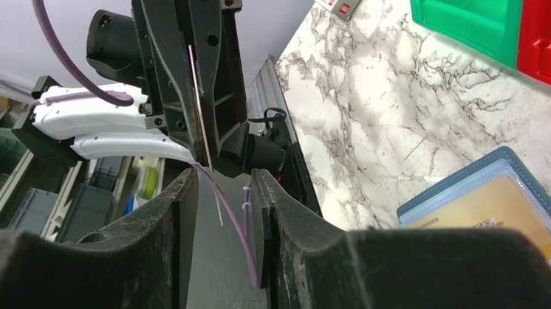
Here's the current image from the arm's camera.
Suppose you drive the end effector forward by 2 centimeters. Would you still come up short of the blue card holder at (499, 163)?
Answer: Yes
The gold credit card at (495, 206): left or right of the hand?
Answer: right
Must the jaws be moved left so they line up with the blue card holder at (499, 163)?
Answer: No
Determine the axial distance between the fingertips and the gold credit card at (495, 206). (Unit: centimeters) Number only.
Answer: 1.6
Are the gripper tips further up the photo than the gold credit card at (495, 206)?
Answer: Yes
